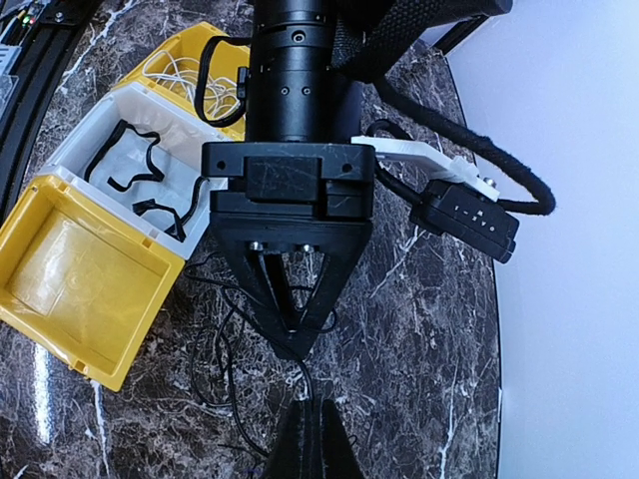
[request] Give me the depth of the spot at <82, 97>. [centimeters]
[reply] 31.9 centimetres
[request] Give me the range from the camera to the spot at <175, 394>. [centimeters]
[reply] 29.4 centimetres
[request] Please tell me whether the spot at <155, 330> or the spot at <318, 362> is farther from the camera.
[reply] The spot at <318, 362>
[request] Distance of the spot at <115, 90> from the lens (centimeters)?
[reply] 28.8 centimetres
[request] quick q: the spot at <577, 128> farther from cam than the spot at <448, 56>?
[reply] No
